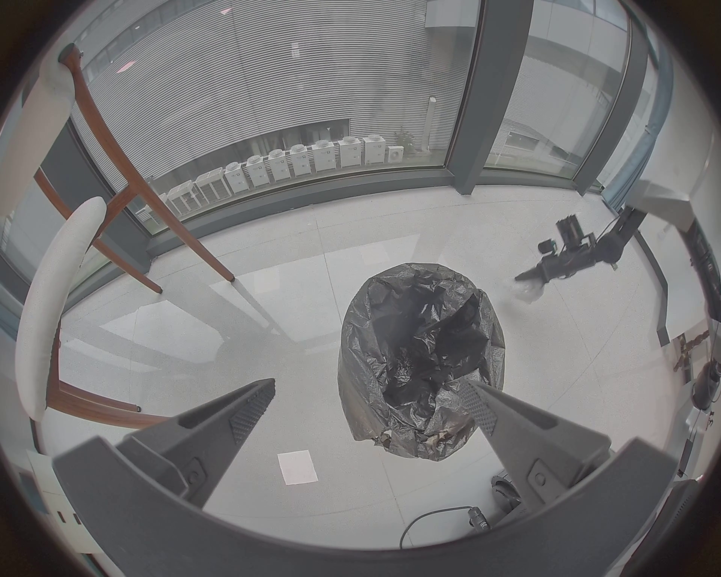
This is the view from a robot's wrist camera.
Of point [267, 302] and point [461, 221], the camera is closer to point [267, 302].
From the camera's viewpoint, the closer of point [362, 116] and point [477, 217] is point [362, 116].
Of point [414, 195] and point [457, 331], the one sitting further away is point [414, 195].
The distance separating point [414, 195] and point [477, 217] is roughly 27.6 cm.
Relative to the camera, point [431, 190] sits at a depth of 76.5 cm.
